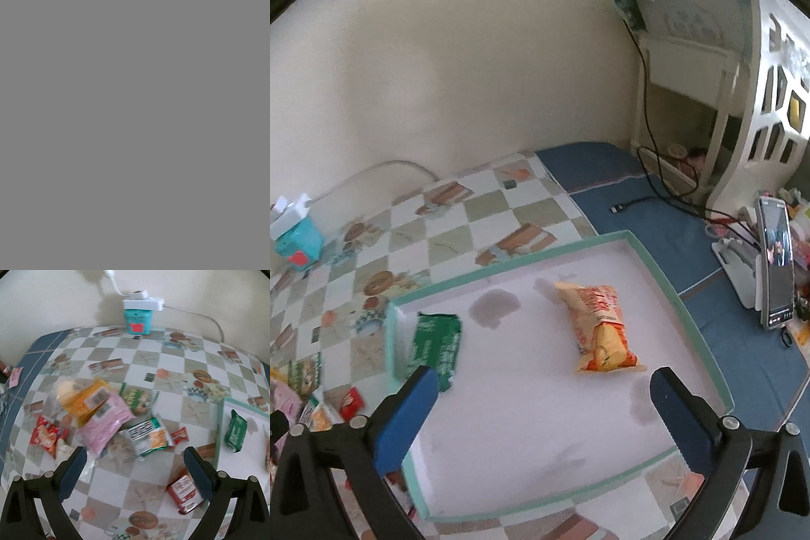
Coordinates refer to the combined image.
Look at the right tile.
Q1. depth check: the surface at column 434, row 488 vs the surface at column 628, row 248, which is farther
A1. the surface at column 628, row 248

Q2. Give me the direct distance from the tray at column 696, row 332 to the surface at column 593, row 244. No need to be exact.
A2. 15 cm

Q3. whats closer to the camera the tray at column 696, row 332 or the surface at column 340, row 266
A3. the tray at column 696, row 332

